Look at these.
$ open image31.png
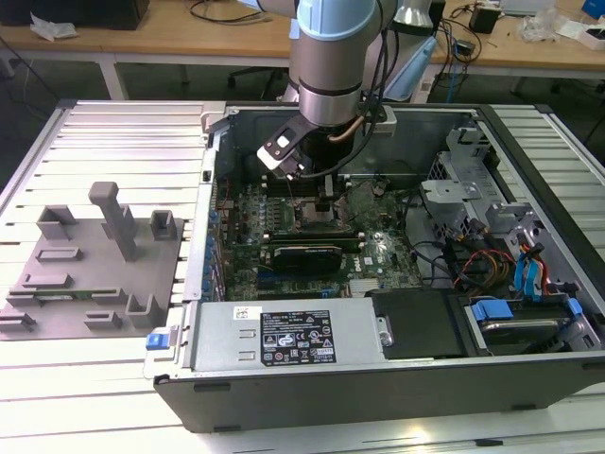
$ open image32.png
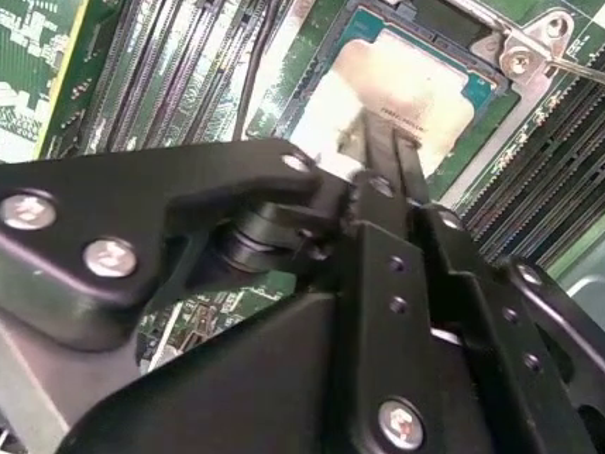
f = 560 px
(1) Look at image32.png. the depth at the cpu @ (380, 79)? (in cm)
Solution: Approx. 15.1 centimetres.
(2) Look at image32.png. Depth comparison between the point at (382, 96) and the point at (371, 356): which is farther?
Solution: The point at (382, 96).
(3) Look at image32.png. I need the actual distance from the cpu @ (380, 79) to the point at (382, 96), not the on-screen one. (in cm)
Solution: Approx. 0.5 centimetres.
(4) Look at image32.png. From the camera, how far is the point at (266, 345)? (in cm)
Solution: Approx. 7.5 centimetres.
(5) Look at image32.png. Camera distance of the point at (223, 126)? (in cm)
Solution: Approx. 17.1 centimetres.
